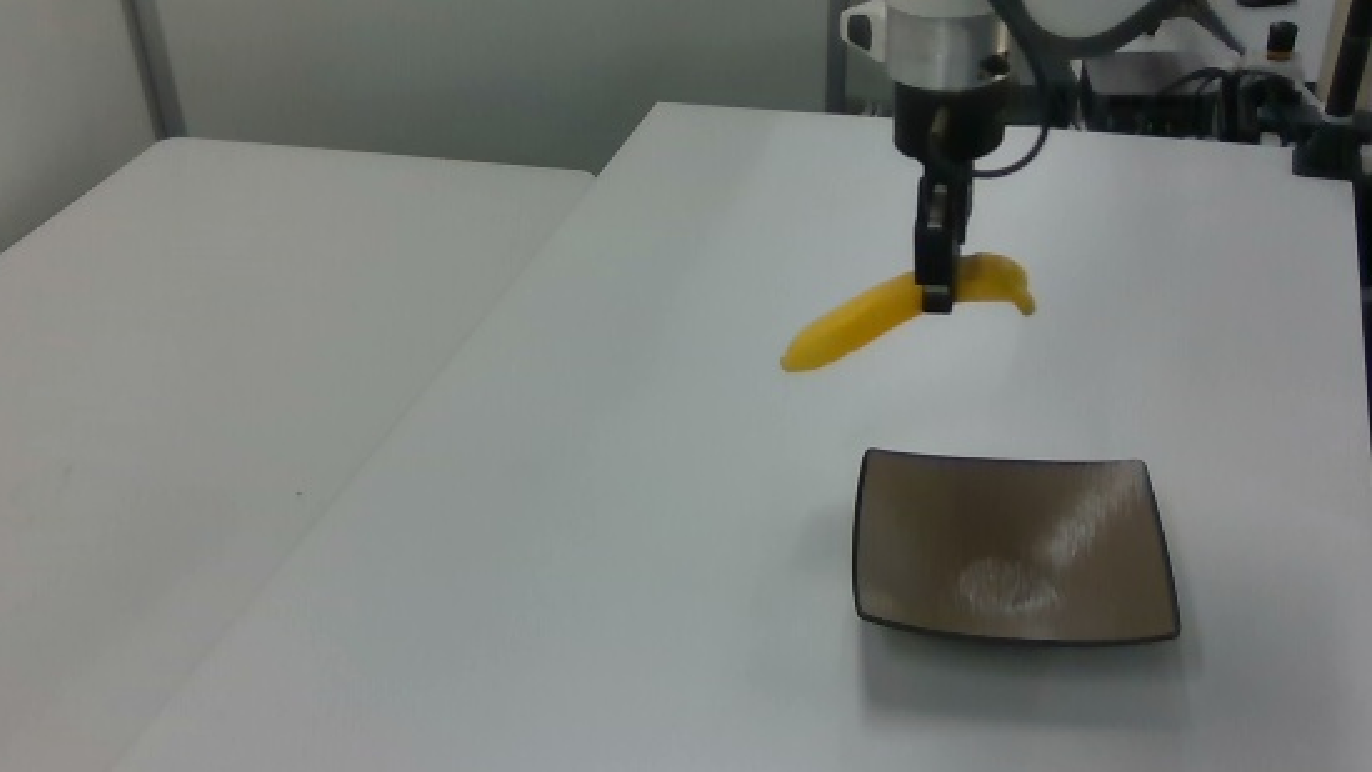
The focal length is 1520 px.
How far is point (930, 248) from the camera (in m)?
1.056
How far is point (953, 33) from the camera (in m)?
0.971
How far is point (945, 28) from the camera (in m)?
0.970
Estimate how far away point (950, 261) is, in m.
1.061
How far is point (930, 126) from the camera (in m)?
1.022
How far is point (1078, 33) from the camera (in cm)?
86.1
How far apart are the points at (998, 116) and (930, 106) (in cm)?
5.1
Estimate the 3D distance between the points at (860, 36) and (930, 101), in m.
0.077
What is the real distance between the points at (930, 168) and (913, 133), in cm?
2.7
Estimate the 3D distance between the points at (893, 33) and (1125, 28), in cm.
17.9
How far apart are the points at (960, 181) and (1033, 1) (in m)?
0.212
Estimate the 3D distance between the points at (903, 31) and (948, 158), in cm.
9.3
